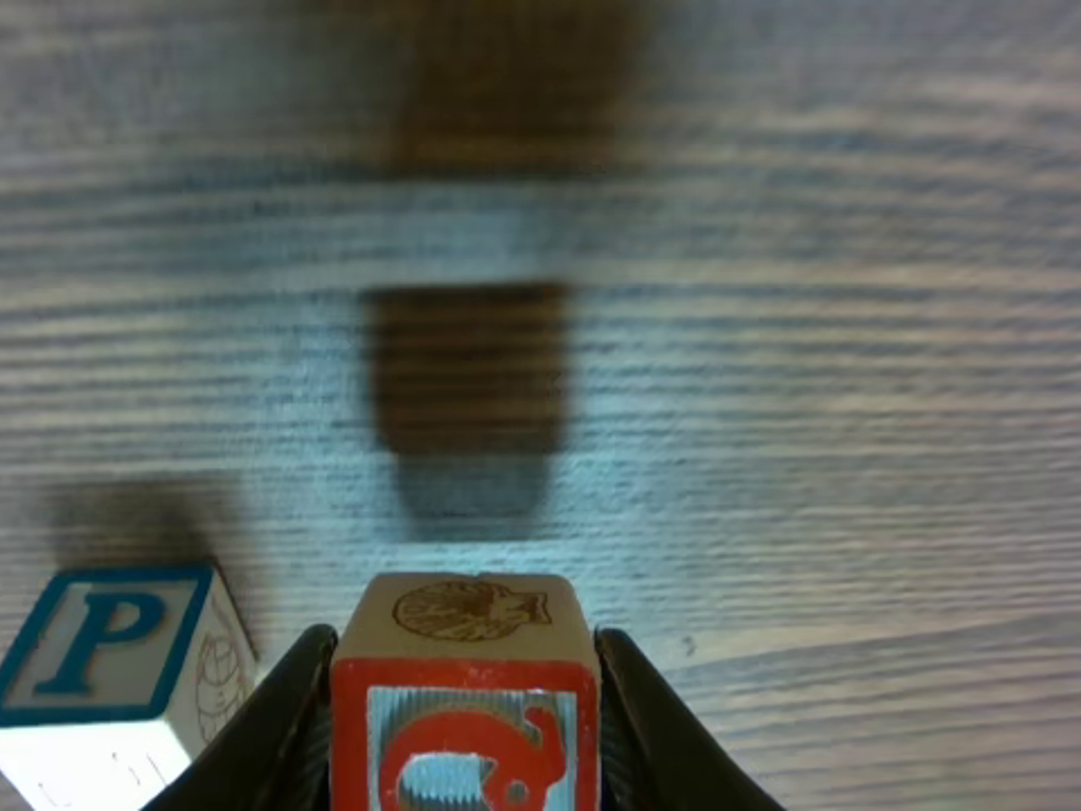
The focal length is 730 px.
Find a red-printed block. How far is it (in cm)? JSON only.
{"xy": [462, 667], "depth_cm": 7.7}
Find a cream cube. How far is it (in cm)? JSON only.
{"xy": [122, 683], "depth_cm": 10.8}
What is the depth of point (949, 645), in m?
0.140
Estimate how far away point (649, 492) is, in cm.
11.7
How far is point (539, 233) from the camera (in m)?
0.092
